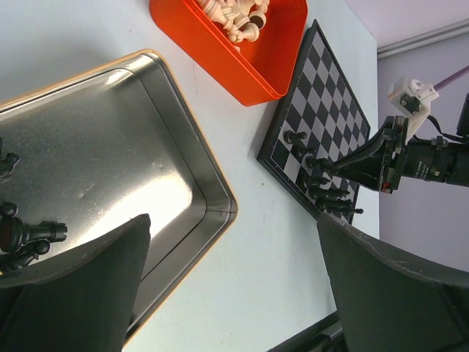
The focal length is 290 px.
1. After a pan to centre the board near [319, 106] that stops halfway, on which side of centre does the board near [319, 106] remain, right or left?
Right
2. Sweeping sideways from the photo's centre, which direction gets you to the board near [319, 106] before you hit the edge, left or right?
Right
